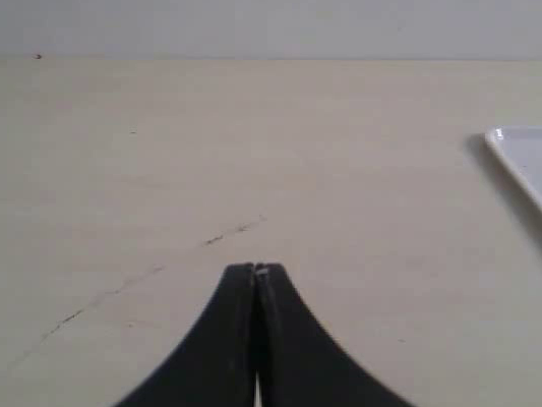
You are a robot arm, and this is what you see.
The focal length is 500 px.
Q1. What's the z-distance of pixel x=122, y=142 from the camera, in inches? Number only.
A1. 19.1

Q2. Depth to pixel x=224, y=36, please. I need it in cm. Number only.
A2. 64.7

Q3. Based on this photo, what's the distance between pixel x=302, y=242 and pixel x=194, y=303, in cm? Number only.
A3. 9.7

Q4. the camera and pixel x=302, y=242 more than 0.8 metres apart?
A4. No

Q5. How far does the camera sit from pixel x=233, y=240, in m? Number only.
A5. 0.383

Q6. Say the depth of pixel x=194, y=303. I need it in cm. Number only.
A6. 33.4

